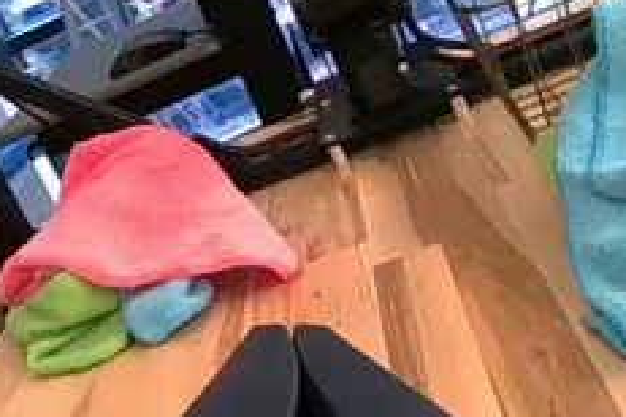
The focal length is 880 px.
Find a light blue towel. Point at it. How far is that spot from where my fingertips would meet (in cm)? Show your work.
Where the fingertips would meet: pixel (302, 360), depth: about 10.9 cm
Light blue towel: pixel (166, 304), depth: about 58.0 cm
Forward = object depth - fingertip depth = 58.0 - 10.9 = 47.1 cm
Right of the fingertips: about -4.4 cm
Down from the fingertips: about 4.3 cm
Total distance = sqrt(forward^2 + right^2 + down^2) = sqrt(47.1^2 + (-4.4)^2 + 4.3^2) = 47.5 cm
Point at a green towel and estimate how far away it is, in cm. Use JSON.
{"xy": [71, 328], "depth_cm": 62.2}
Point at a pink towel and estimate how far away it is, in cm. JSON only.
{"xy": [155, 223], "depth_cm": 63.0}
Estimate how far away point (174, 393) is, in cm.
51.2
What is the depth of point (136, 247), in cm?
61.6
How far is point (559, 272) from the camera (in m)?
0.453
